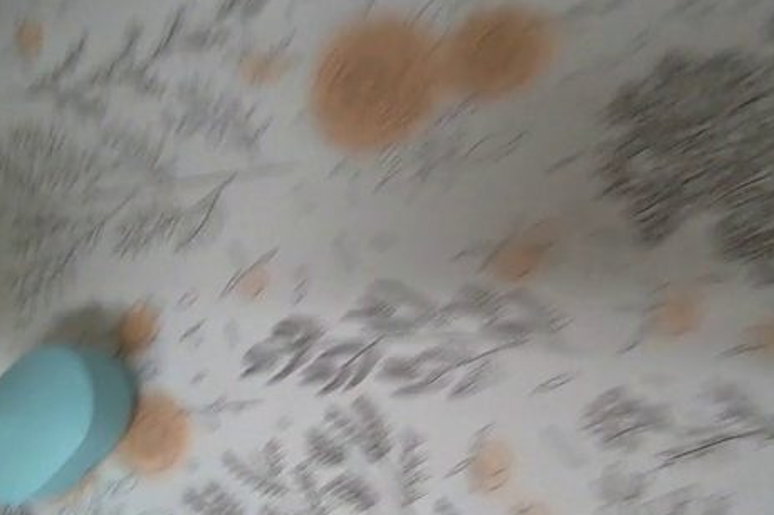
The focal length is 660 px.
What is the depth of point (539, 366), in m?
0.19
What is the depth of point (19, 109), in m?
0.26
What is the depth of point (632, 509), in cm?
18.3
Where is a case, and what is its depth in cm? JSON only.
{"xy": [47, 423], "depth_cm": 21.0}
